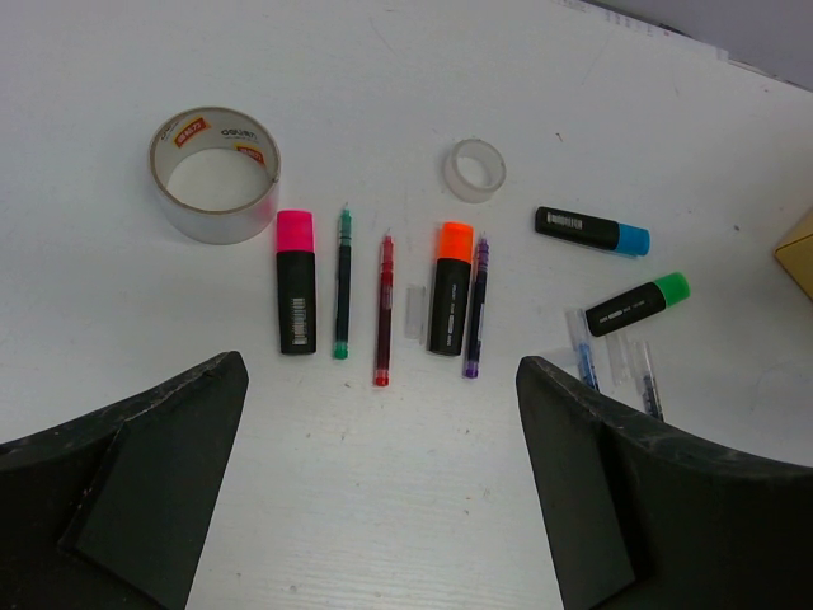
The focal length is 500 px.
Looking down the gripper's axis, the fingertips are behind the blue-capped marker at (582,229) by 9.5 in.
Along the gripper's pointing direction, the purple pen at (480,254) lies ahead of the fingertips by 8.2 in.
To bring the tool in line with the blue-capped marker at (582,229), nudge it right.
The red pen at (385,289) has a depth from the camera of 14.6 in.
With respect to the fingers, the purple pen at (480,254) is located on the right.
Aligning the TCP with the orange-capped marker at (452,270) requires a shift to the right.
